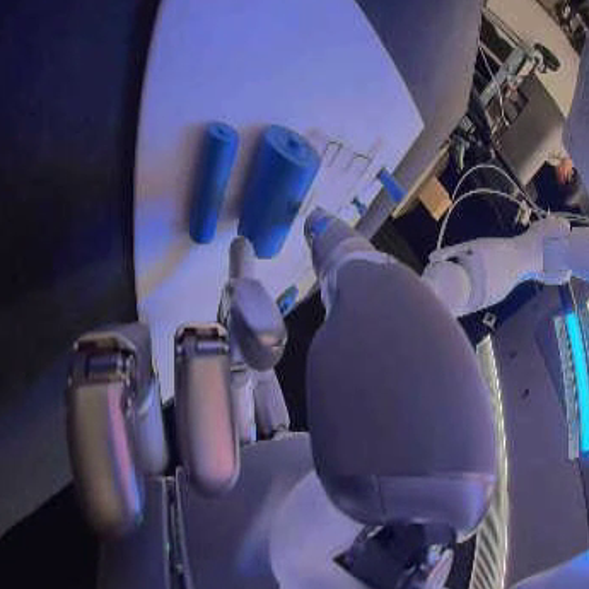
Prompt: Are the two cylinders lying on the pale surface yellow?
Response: No, they're blue.

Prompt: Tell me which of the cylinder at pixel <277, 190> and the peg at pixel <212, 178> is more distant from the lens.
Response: the cylinder

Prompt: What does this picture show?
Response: A robotic hand reaches toward blue cylindrical objects lying on a pale surface, with robot parts and cables in the background.

